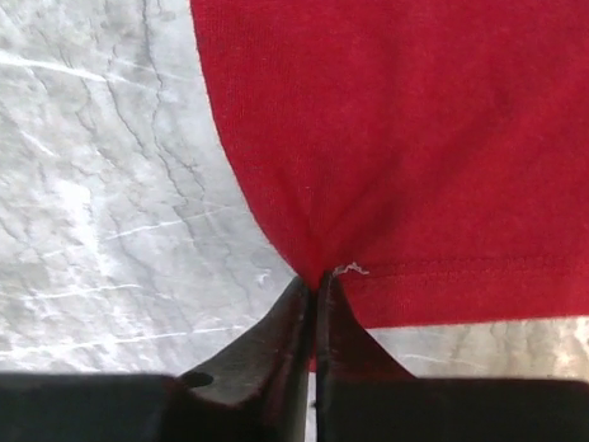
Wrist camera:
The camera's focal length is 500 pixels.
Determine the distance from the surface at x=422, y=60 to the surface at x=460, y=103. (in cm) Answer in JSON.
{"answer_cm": 1.5}
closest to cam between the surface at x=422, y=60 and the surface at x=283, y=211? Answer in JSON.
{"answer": "surface at x=422, y=60"}
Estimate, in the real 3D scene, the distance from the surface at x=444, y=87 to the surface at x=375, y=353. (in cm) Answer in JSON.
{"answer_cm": 6.7}
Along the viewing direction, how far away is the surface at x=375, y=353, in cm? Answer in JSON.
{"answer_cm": 8.7}
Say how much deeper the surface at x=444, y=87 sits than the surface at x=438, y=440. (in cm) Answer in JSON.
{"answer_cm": 8.7}
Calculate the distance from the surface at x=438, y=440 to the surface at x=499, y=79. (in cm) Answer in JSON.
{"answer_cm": 10.6}
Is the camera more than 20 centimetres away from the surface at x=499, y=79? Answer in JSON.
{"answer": false}
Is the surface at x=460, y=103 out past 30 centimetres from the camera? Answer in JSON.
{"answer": false}
